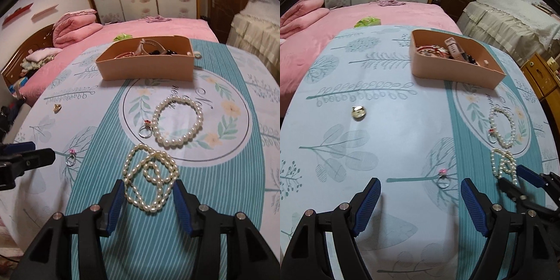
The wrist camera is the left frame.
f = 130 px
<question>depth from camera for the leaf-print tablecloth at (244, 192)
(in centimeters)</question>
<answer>About 10.1 centimeters.</answer>
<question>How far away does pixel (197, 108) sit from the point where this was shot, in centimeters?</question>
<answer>About 16.1 centimeters.</answer>
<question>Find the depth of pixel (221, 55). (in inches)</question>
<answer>About 9.7 inches.</answer>
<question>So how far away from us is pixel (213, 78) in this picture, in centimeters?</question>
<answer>About 19.6 centimeters.</answer>
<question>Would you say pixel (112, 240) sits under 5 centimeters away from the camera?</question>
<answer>No.</answer>
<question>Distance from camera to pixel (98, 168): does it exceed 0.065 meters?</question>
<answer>Yes.</answer>
